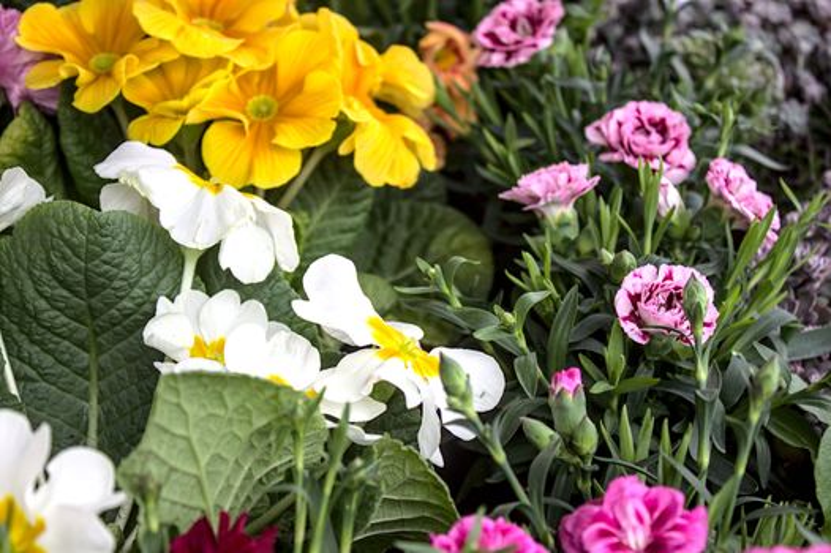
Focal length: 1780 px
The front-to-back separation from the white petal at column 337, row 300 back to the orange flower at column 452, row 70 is 15 cm.
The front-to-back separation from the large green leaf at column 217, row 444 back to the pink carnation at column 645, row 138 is 11 cm.
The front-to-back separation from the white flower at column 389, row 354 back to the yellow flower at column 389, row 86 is 10 cm.
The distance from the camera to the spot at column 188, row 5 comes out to 50 cm.
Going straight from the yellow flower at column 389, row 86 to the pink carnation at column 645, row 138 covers 8 cm.
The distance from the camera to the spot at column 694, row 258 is 50 cm.
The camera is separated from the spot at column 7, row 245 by 45 cm.
